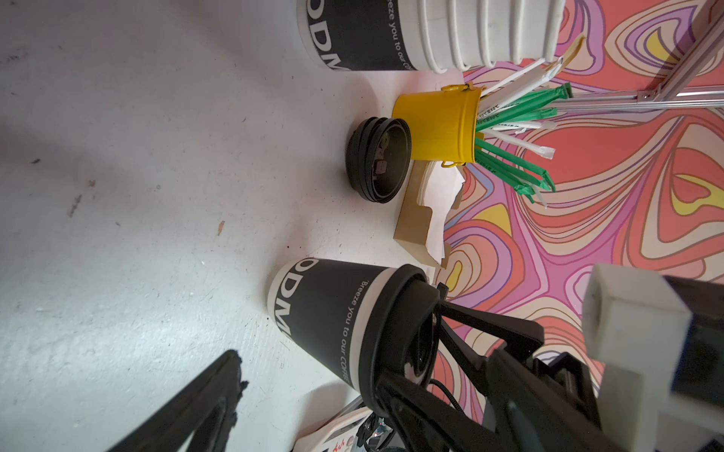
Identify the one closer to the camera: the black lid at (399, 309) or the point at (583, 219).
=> black lid at (399, 309)
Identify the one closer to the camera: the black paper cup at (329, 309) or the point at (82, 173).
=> point at (82, 173)
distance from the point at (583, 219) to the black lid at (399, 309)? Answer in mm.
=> 742
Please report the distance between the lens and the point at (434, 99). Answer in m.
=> 0.34
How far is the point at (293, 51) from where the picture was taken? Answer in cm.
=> 20
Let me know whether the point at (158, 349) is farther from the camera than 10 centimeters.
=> yep
